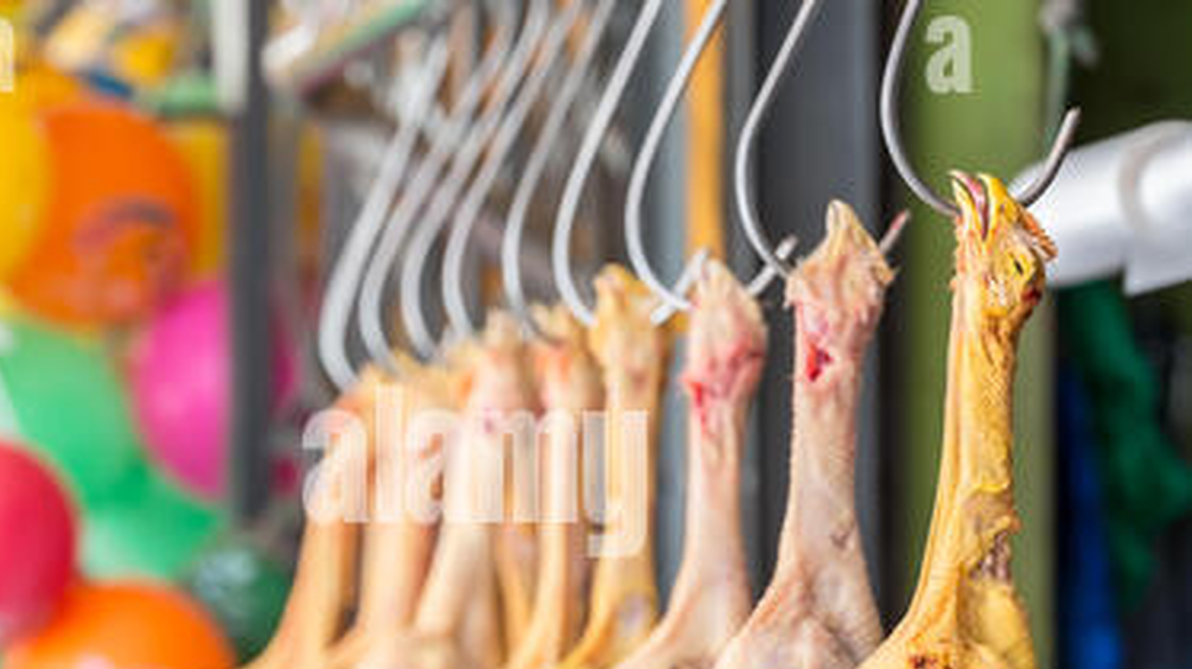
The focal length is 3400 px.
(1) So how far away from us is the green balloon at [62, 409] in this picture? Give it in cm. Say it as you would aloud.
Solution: three hundred twenty centimetres
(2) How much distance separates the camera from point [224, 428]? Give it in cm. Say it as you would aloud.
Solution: three hundred fifteen centimetres
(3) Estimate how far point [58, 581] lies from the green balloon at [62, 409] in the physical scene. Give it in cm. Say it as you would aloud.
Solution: thirty-two centimetres
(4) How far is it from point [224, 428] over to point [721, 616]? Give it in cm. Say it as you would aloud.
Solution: one hundred nineteen centimetres
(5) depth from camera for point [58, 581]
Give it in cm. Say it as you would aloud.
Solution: two hundred ninety-two centimetres
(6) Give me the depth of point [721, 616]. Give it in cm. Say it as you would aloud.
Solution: two hundred three centimetres
